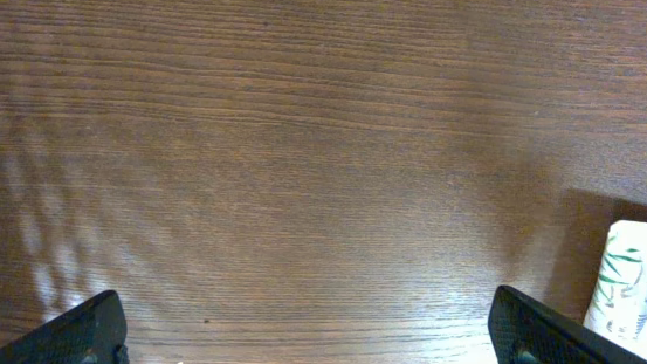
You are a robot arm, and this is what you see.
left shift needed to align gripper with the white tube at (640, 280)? No.
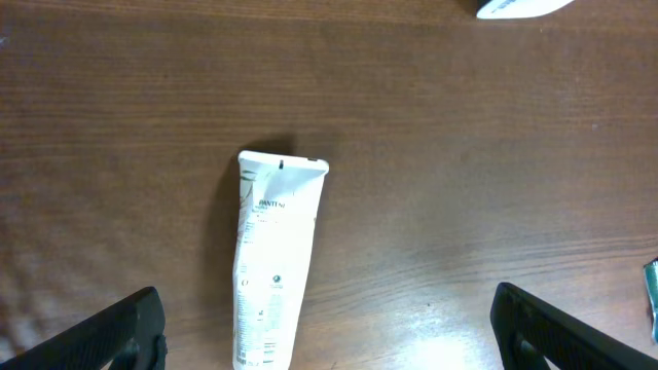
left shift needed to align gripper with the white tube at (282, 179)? Yes.
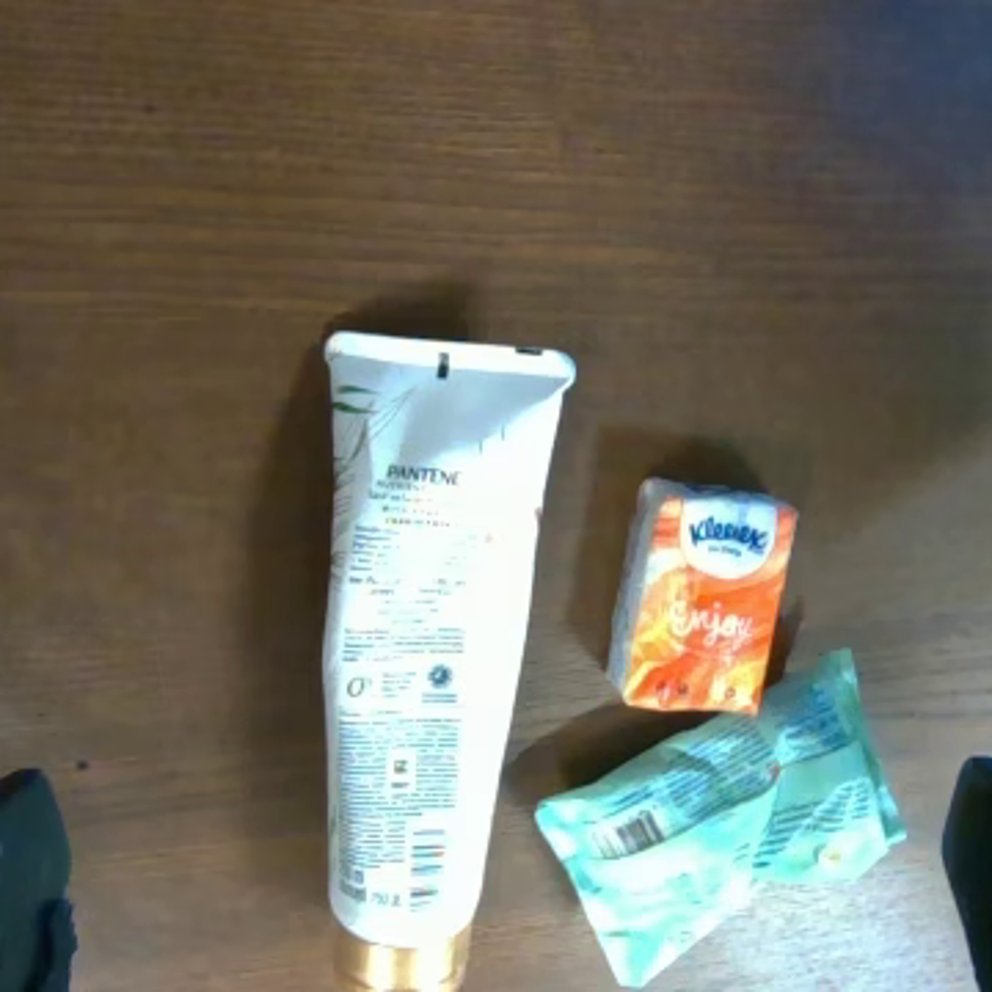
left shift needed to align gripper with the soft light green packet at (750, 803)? No.
